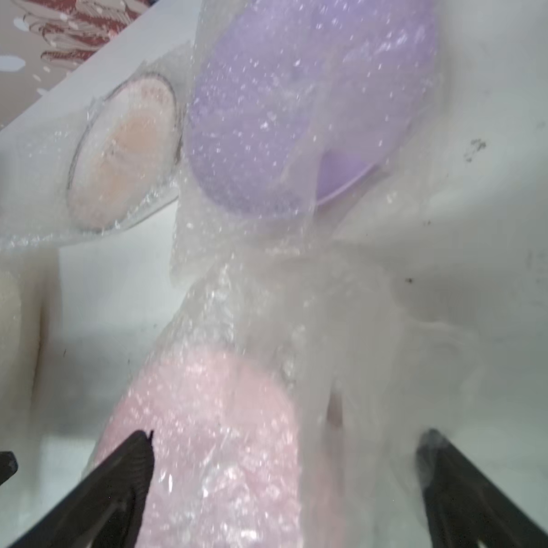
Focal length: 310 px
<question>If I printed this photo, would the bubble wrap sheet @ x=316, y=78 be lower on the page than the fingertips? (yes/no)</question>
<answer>no</answer>
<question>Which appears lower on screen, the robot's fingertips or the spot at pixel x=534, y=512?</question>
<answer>the spot at pixel x=534, y=512</answer>
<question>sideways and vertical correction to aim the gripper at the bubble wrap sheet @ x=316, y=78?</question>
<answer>2 cm right, 10 cm up</answer>
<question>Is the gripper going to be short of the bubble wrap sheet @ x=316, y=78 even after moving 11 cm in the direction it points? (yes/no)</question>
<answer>yes</answer>
